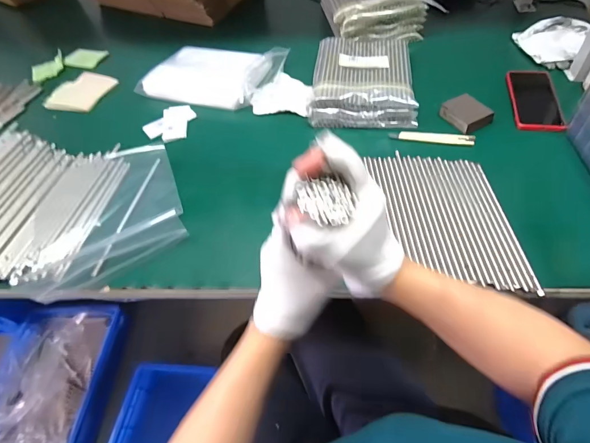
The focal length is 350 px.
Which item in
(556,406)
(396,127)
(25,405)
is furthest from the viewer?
(25,405)

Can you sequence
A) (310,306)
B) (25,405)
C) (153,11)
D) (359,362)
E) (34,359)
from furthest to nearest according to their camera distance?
(34,359) > (25,405) > (153,11) > (359,362) > (310,306)

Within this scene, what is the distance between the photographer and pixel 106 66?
86.7cm

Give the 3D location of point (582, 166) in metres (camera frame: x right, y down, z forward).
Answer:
(0.437, -0.082, 0.481)

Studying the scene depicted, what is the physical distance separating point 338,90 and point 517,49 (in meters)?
0.417

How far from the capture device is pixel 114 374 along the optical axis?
115.1cm

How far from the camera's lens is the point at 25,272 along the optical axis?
1.692 feet

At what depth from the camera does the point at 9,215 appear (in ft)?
1.864

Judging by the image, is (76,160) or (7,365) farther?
(7,365)

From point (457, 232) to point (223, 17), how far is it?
33.74 inches

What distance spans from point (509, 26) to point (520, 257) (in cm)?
62.5

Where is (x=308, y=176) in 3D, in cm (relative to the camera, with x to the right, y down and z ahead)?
(1.1, -3.4, 25.9)

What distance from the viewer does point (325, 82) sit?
615mm

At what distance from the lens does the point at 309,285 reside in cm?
32.7

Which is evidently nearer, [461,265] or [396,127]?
[461,265]

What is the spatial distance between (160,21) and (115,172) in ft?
1.780

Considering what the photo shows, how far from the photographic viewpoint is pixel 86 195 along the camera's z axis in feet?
1.934

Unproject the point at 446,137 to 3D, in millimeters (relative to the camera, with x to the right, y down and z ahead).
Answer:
(262, -145, 566)

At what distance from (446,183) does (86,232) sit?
54.8 cm

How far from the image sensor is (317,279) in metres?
0.326

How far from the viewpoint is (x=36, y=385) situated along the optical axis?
1076 millimetres

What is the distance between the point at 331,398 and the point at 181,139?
50.6cm

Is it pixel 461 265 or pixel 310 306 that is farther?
pixel 461 265
